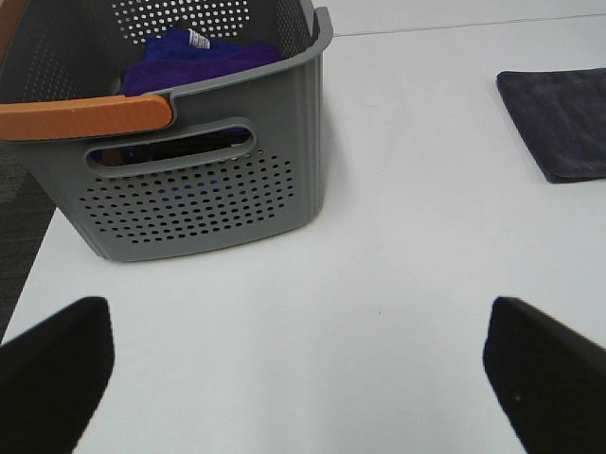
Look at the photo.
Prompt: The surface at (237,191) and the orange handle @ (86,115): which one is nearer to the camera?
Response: the orange handle @ (86,115)

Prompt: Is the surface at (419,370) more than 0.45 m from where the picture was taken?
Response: nope

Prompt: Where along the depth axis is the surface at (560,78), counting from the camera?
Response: about 56.6 cm

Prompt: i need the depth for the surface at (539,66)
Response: about 59.3 cm

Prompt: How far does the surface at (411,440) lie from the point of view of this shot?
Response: about 32.5 cm

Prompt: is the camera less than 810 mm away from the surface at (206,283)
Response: yep

